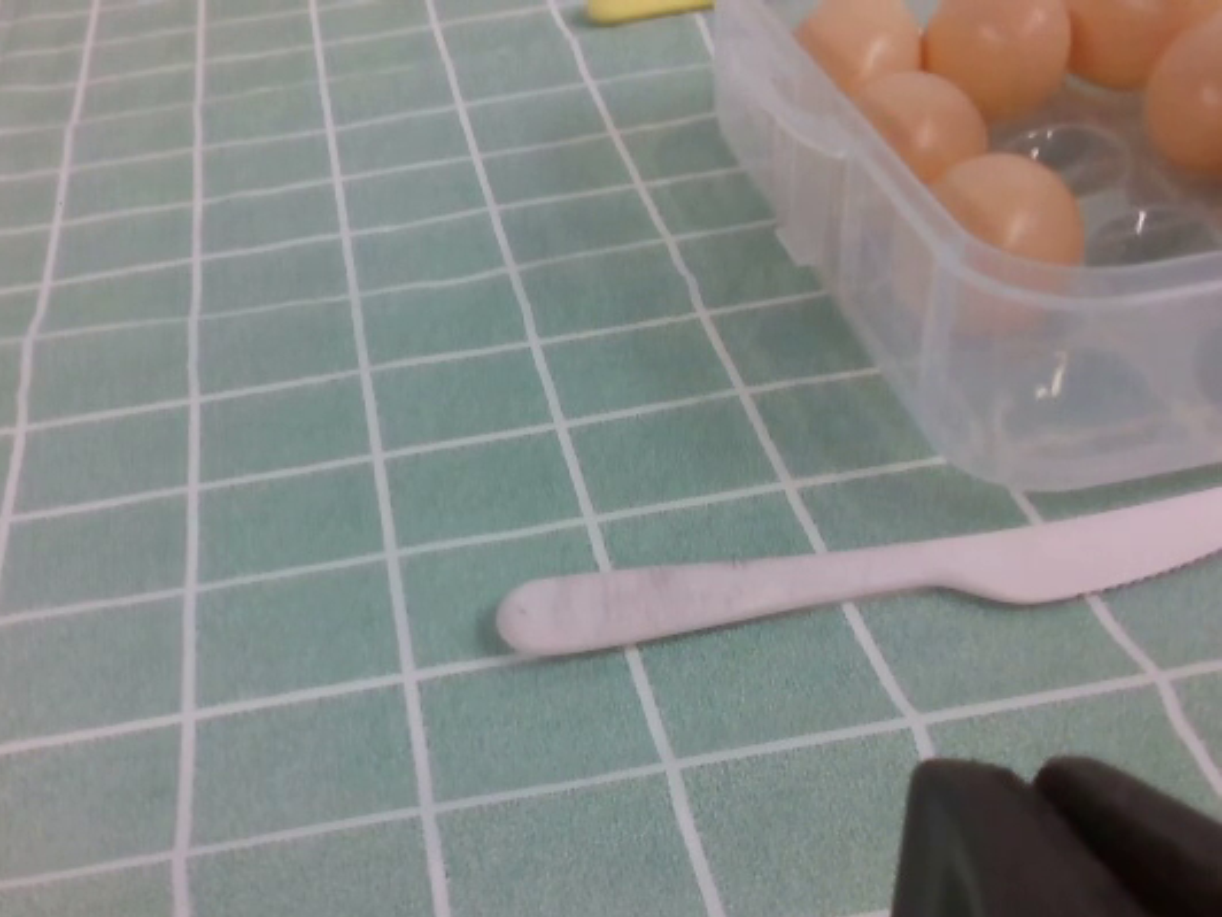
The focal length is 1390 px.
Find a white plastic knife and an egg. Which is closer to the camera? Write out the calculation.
White plastic knife: pixel (1055, 561), depth ≈ 30.2 cm
Egg: pixel (1000, 47), depth ≈ 39.8 cm
Depths: 30.2 < 39.8
Closer: white plastic knife
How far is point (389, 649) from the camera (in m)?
0.311
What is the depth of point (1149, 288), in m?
0.278
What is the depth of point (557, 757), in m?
0.282
